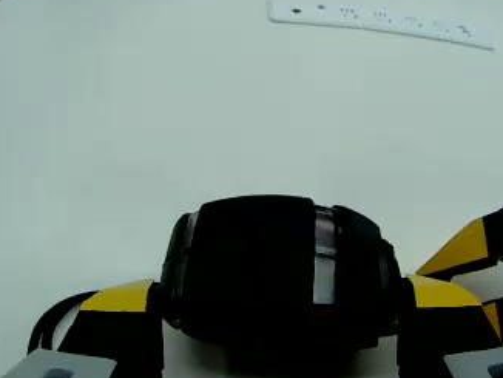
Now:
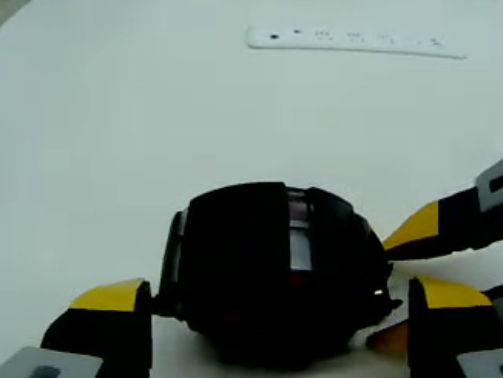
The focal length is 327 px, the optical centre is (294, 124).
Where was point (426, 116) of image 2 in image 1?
[452, 109]
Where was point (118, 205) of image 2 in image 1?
[122, 188]
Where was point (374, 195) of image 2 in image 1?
[394, 192]
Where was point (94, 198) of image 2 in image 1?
[98, 178]
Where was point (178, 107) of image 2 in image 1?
[191, 82]
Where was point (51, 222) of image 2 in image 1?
[51, 203]
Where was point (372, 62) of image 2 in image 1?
[399, 45]
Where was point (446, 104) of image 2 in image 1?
[473, 97]
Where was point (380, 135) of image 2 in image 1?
[404, 125]
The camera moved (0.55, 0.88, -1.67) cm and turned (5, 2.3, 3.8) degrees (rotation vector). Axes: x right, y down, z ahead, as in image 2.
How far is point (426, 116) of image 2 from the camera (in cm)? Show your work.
Same point in image 1: (452, 109)
Lens distortion: too large to triangulate
Depth ≈ 29.5 cm
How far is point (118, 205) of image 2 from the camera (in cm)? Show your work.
Same point in image 1: (122, 188)
Lens distortion: too large to triangulate
Depth ≈ 18.6 cm
